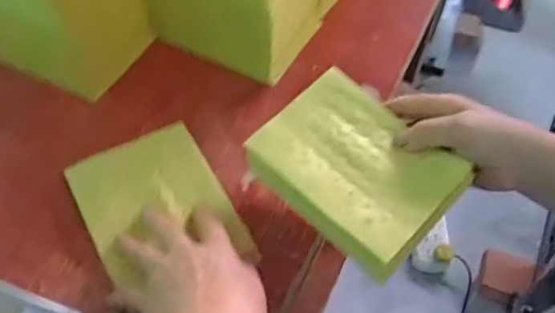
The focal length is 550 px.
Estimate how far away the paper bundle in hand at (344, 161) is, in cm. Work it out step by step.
Edges: (287, 104), (431, 229)
Actual span ≈ 16.4 cm
Apparent span = √((431 - 287)² + (229 - 104)²) = 191 px
Depth = focal length × actual span / apparent span = 550 × 16.4 / 191 = 47.2 cm
